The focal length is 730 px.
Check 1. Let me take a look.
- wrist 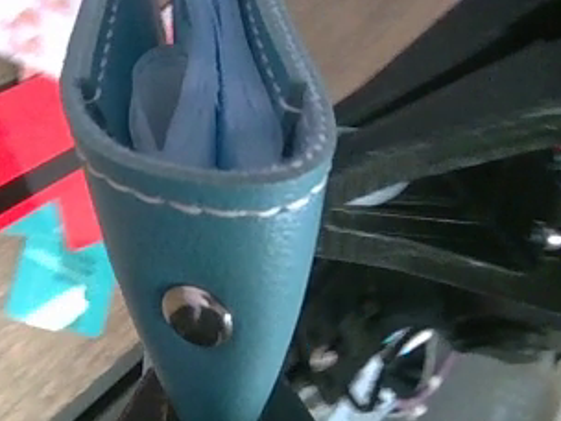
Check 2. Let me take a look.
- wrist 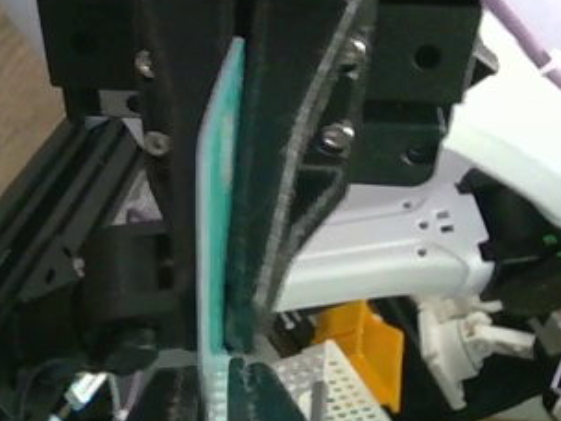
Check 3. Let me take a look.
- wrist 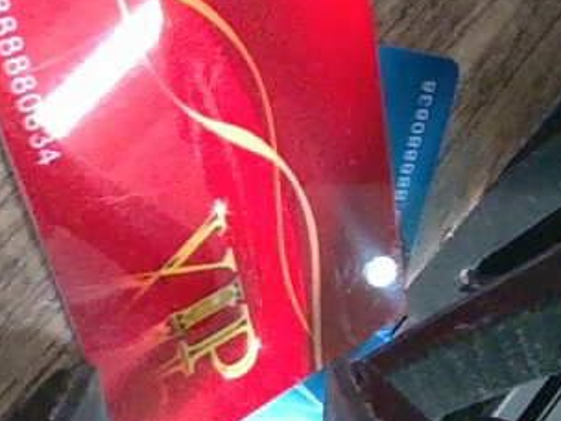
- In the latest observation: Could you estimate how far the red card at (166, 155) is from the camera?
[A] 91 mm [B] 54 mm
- A
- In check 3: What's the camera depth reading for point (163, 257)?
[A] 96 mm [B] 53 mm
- A
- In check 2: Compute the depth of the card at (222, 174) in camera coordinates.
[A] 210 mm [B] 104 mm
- B
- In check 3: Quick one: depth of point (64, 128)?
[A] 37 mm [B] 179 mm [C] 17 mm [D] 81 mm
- D
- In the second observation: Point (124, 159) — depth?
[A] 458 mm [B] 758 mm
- B
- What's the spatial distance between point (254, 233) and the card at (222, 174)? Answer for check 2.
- 10 mm
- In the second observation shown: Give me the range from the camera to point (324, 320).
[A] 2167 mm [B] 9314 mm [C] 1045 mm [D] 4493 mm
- C
